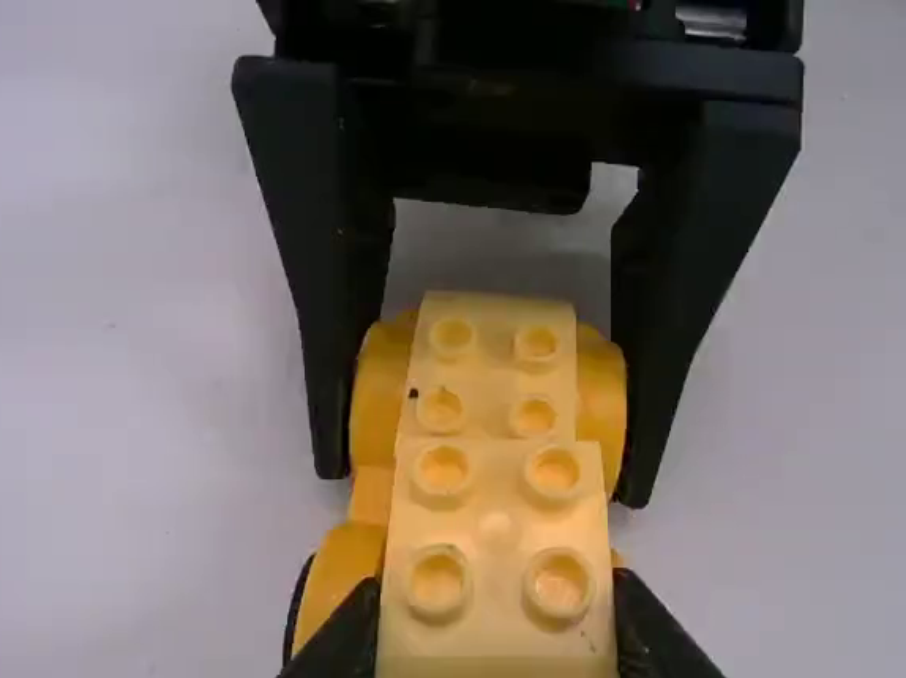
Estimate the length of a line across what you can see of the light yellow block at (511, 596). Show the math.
Real size ≈ 3.2 cm
Edge pixels: (382, 596), (611, 596)
Size in the image = 611 - 382 = 229 px
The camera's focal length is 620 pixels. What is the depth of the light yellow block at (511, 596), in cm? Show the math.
Distance from the camera = focal length × real size / size in the image = 620 × 3.2 / 229 = 8.7 cm
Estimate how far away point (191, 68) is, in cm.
22.7
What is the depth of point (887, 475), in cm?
15.3
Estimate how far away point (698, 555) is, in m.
0.140
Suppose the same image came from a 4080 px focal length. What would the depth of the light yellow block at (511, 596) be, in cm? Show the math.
Distance from the camera = focal length × real size / size in the image = 4080 × 3.2 / 229 = 57.0 cm
